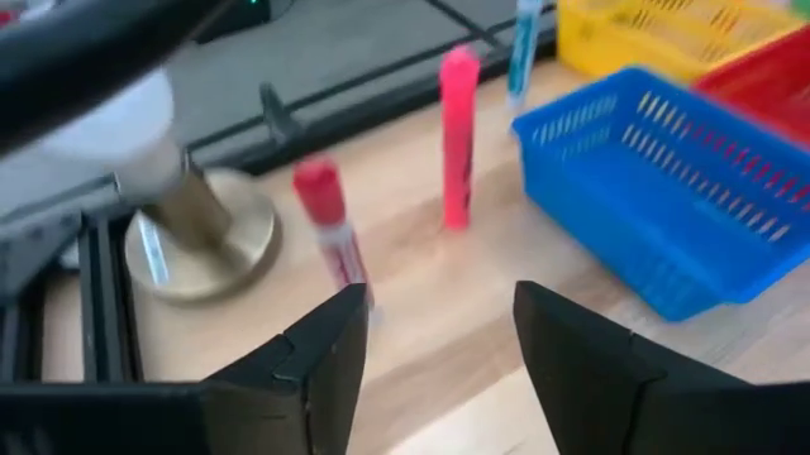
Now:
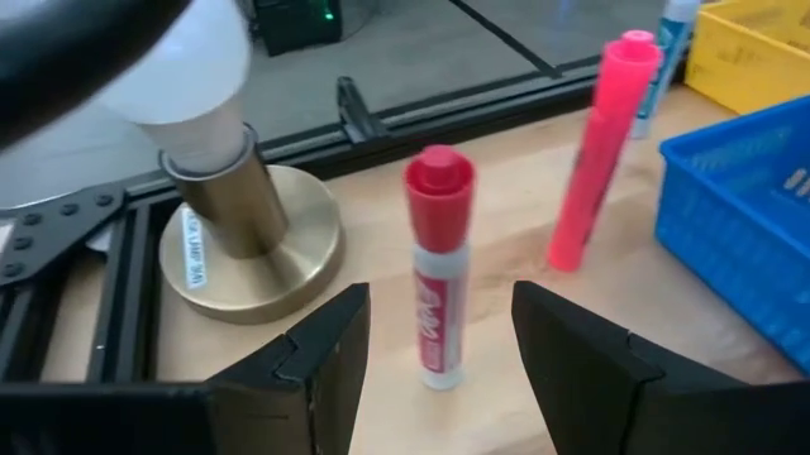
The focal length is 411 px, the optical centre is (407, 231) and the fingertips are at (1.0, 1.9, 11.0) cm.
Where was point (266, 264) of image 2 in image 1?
[216, 255]
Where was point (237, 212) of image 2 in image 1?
[185, 217]
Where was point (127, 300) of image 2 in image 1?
[104, 302]
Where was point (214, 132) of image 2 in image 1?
[154, 158]
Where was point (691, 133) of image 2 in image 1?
[534, 111]
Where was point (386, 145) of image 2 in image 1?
[308, 140]
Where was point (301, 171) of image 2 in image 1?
[236, 171]
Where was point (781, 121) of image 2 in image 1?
[605, 91]
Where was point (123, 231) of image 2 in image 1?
[88, 245]
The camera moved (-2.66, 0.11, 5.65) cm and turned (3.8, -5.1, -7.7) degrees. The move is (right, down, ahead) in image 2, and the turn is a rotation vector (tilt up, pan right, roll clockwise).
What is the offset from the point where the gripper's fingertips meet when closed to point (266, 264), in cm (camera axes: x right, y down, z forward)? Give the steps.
Same point in image 1: (216, 255)
Lens distortion: small
With the camera's turn undone = (216, 255) rotated by (-3.8, 5.1, 7.7) degrees = (255, 258)
Shift in x = 255 − 266 = -11 px
Pixels from centre = 255 − 407 = -152 px
Depth = (focal length × move right − pixels from centre × move ahead) / shift = (411 × (-2.66) − (-152) × 5.65) / (-11) = (-1093.26 − (-858.8)) / (-11) = -234.46 / (-11) = 21.3 cm
Right of the camera = (x − centre x) × depth / focal length = (266 − 407) × 21.3 / 411 = -7.3 cm
Down from the camera = (y − centre y) × depth / focal length = (264 − 231) × 21.3 / 411 = 1.7 cm
From the fingertips = (right, down, depth) − fingertips = (-7.3, 1.7, 21.3) − (1.0, 1.9, 11.0) = (-8.3, -0.2, 10.3) cm
Is that point where the fingertips would close? no
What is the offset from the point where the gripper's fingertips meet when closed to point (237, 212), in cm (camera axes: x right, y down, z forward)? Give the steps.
Same point in image 1: (185, 217)
Lens distortion: small
With the camera's turn undone = (185, 217) rotated by (-3.8, 5.1, 7.7) degrees = (232, 218)
Shift in y = 218 − 212 = 6 px, too small to triangulate
Depth by eye ≈ 18.4 cm
Right of the camera = (x − centre x) × depth / focal length = (237 − 407) × 18.4 / 411 = -7.6 cm
Down from the camera = (y − centre y) × depth / focal length = (212 − 231) × 18.4 / 411 = -0.9 cm
From the fingertips = (right, down, depth) − fingertips = (-7.6, -0.9, 18.4) − (1.0, 1.9, 11.0) = (-8.6, -2.8, 7.4) cm
Is that point where the fingertips would close? no
